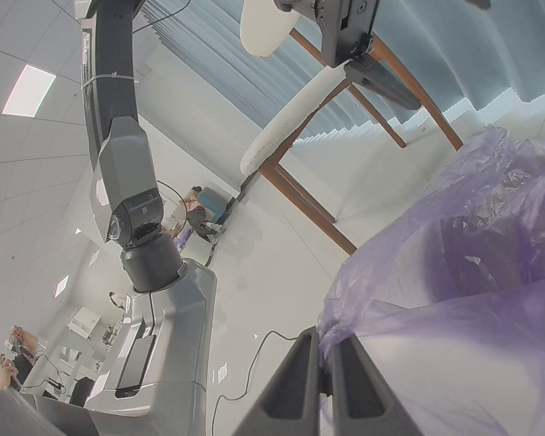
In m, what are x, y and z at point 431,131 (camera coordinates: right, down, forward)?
(0.583, -0.328, 0.700)

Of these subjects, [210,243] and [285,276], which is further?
[210,243]

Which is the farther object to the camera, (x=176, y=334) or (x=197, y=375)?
(x=176, y=334)

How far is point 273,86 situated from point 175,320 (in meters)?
1.952

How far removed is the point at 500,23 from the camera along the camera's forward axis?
0.799 feet

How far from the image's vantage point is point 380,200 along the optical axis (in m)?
0.751

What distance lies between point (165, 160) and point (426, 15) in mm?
4338

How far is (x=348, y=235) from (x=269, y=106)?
6.570ft

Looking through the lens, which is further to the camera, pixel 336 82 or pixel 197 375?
pixel 336 82

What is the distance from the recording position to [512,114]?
388mm

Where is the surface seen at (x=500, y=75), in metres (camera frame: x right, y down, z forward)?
(0.631, -0.422, 0.386)

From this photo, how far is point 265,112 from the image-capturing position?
8.553 ft

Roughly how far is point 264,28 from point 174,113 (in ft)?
12.883

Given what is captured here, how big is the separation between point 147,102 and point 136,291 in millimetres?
4582

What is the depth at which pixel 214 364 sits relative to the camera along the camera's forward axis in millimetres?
1158

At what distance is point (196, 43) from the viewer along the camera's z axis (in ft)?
6.976

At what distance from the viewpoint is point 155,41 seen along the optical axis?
10.887 ft

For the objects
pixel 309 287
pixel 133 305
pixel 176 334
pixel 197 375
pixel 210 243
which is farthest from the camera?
pixel 210 243

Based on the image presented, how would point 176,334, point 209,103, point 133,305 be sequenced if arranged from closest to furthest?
point 176,334 → point 133,305 → point 209,103

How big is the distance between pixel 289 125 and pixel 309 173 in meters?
1.232

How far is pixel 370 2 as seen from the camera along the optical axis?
0.399 ft

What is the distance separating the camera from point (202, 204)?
153.17 inches

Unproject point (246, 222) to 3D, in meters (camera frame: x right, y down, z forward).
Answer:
(-0.277, 0.048, 2.524)
